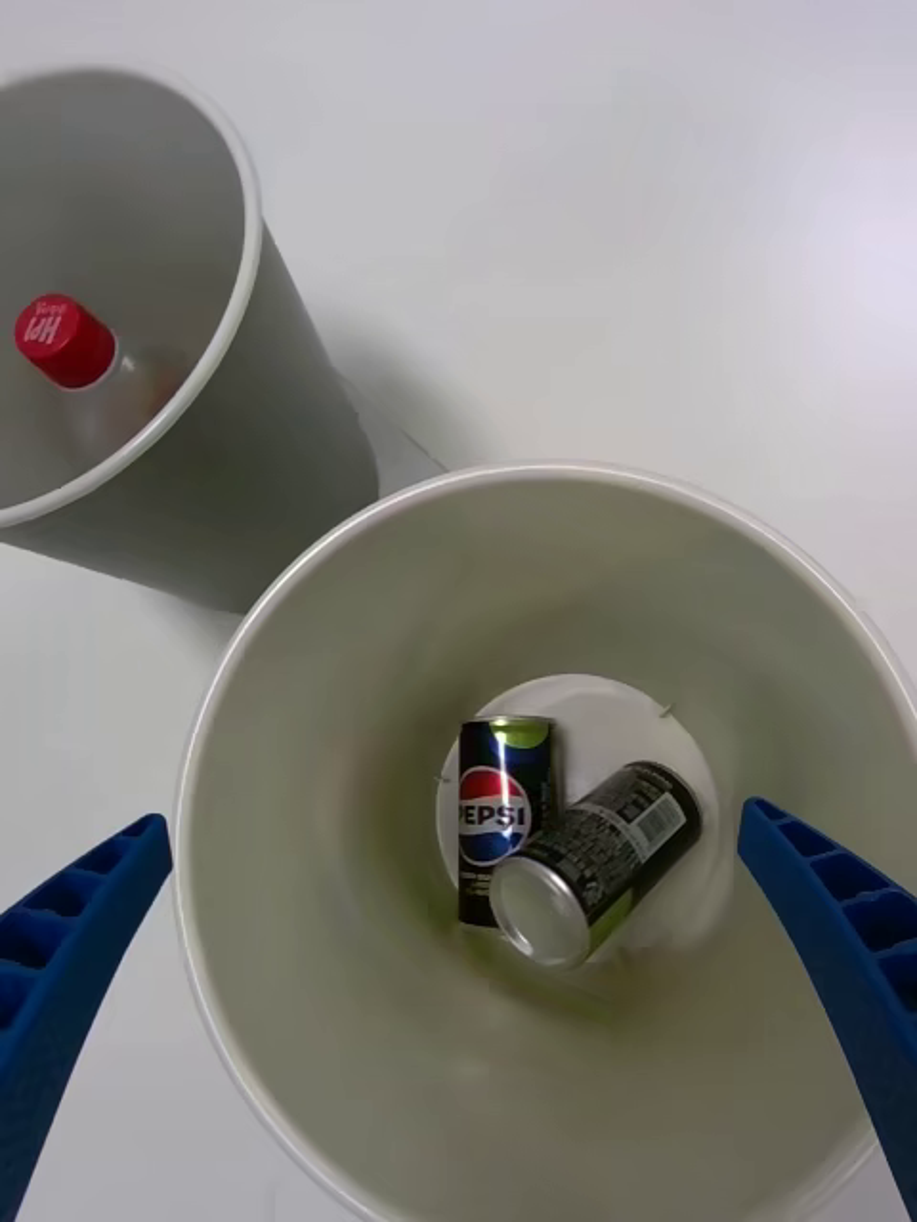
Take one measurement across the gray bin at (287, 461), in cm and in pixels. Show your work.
Real size ≈ 23.9 cm
Edges: (190, 100), (190, 602)
Apparent size = 602 - 100 = 502 px
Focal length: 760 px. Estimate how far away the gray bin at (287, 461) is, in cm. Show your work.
Depth = focal length * real size / apparent size = 760 * 23.9 / 502 = 36.2 cm
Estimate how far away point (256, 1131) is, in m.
0.40
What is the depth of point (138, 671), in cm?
48.1
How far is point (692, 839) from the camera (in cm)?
35.7
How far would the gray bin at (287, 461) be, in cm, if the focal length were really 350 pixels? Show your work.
Depth = focal length * real size / apparent size = 350 * 23.9 / 502 = 16.7 cm
